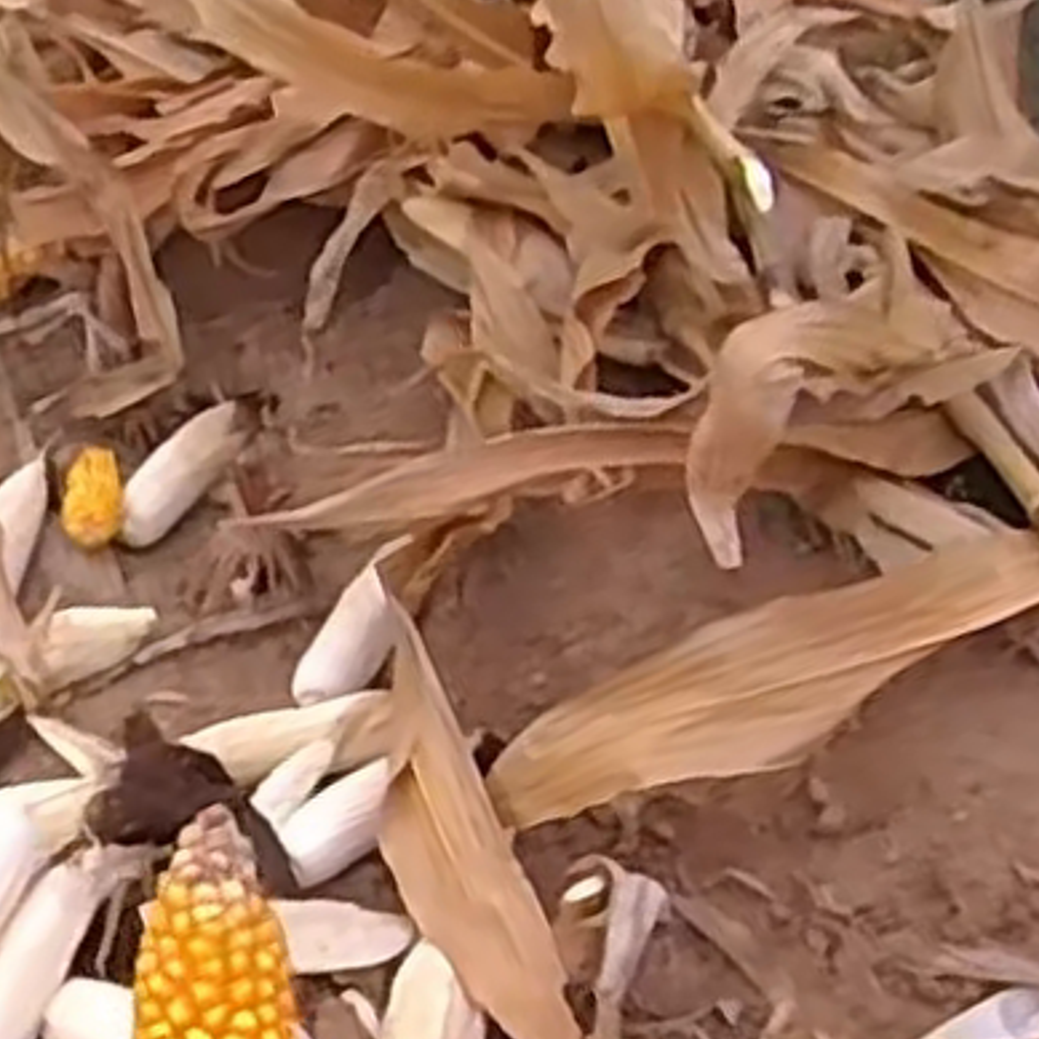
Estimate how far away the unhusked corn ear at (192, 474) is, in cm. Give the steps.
Endpoints: (243, 405), (118, 537)
Real size ≈ 16.4 cm
Apparent size = √((243 − 118)² + (537 − 405)²) = 182 px
Focal length ≈ 1620 px
Depth = focal length × real size / apparent size = 1620 × 16.4 / 182 = 146.0 cm
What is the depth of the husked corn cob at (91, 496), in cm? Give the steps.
Endpoints: (94, 445), (88, 548)
Real size ≈ 8.7 cm
Apparent size = √((94 − 88)² + (548 − 445)²) = 103 px
Depth = focal length × real size / apparent size = 1620 × 8.7 / 103 = 136.8 cm
